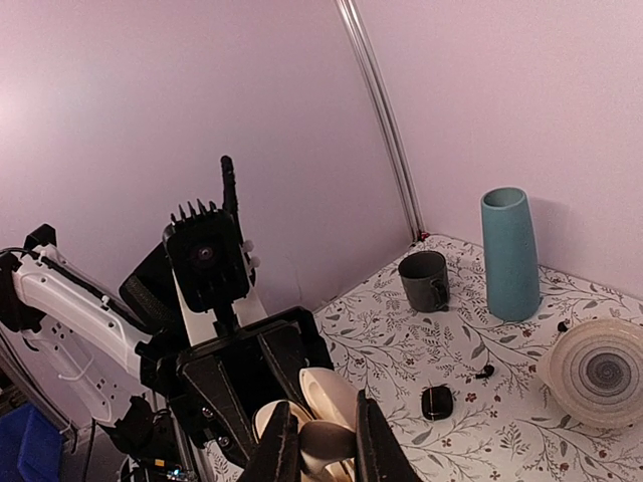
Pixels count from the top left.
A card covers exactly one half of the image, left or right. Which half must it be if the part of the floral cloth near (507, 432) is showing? left
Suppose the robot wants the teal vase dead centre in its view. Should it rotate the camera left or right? right
